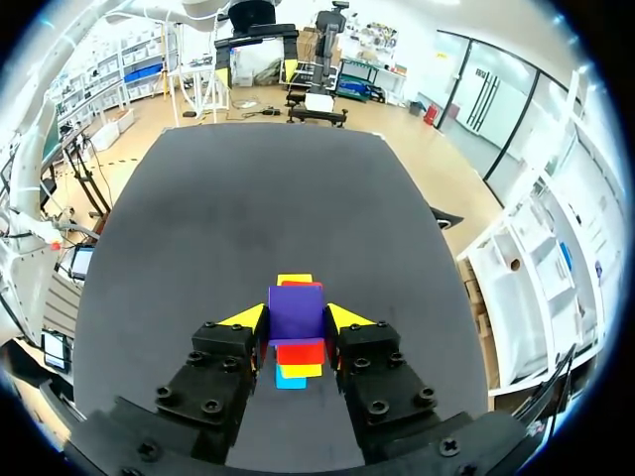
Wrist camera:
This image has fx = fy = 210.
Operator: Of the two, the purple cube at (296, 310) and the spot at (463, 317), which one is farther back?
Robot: spot at (463, 317)
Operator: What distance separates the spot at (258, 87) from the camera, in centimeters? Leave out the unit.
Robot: 296.1
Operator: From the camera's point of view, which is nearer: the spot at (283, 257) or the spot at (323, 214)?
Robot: spot at (283, 257)
